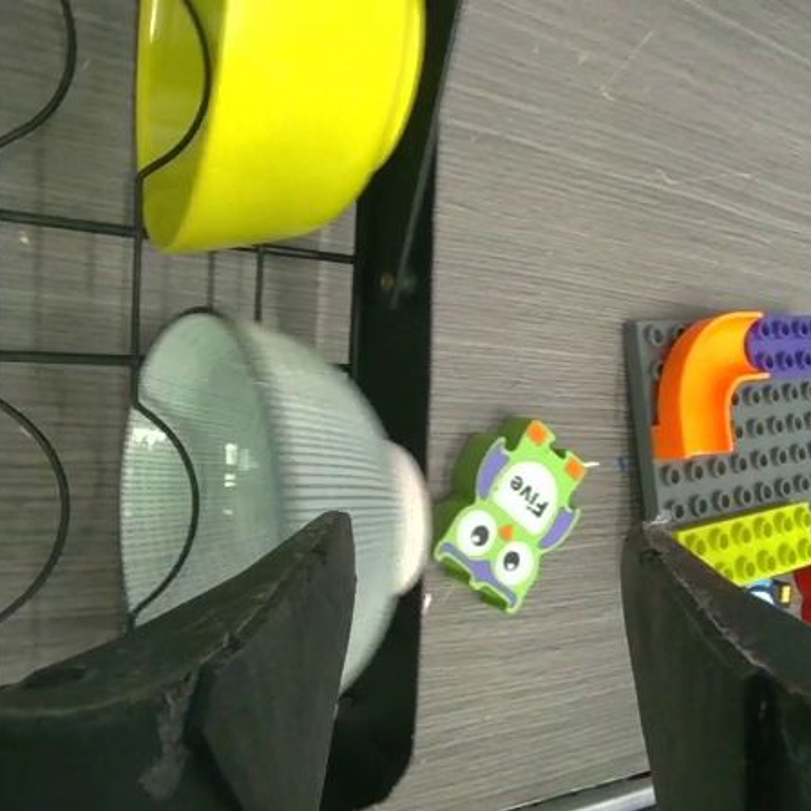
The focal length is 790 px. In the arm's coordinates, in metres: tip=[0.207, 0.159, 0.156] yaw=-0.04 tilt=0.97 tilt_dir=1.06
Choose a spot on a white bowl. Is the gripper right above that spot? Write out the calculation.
White bowl: at (265, 411)
Going straight down, the gripper lands at: (385, 512)
Error right in the image ≈ -0.029 m
Error up in the image ≈ 0.024 m
Image right, in the arm's axes = (cos(yaw), sin(yaw)) = (cos(-0.04), sin(-0.04)) = (0.999, -0.040)
Image up, in the arm's axes = (-sin(yaw), cos(yaw)) = (0.040, 0.999)
Move = error right × image right + error up × image up = -0.029 × (0.999, -0.040) + 0.024 × (0.040, 0.999) = (-0.028, 0.025) m
Goal = tip + move = (0.207, 0.159) + (-0.028, 0.025) = (0.179, 0.184) m
Length of the move = √((-0.028)² + 0.025²) = 0.038 m
Lined up (within 0.02 m)? 0.038 ≥ 0.02, so no
